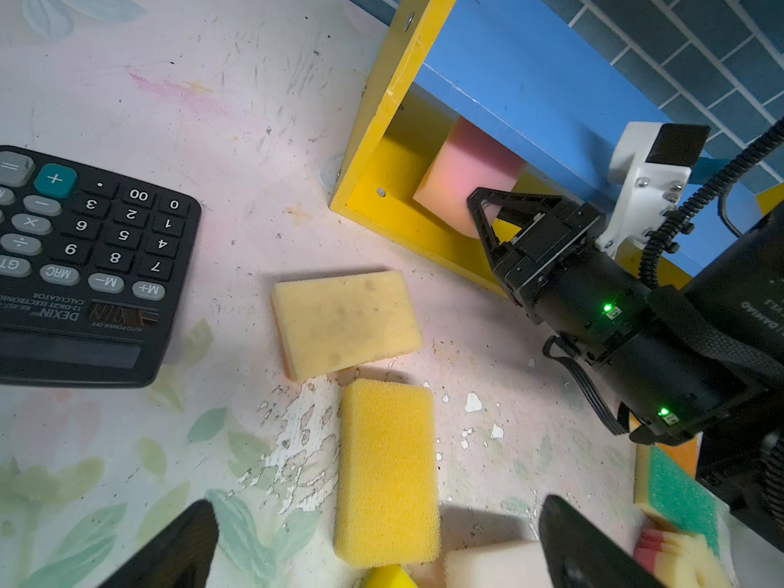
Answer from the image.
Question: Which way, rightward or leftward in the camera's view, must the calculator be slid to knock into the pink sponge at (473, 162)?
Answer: rightward

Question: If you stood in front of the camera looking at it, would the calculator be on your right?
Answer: yes

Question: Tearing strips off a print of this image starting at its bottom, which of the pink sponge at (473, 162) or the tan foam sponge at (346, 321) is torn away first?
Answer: the tan foam sponge

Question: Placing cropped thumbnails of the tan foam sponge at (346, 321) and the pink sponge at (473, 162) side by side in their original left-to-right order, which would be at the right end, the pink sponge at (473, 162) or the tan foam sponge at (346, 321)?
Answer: the pink sponge

